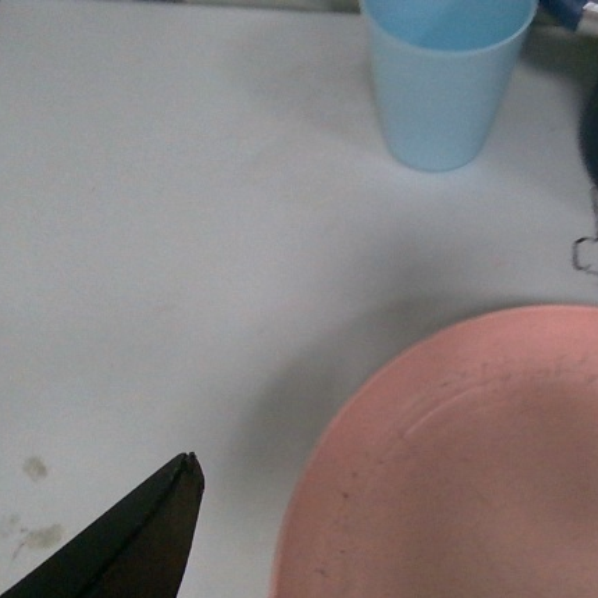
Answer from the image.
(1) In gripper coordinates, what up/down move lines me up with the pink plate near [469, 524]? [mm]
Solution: Down by 105 millimetres
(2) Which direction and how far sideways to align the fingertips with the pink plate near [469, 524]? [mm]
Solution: Right by 33 millimetres
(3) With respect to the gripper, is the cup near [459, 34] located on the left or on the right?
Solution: Right
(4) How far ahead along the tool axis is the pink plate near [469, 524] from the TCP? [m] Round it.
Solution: 0.08 metres
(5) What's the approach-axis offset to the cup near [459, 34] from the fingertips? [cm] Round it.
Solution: 24 centimetres
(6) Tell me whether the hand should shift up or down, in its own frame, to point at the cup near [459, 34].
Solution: Up
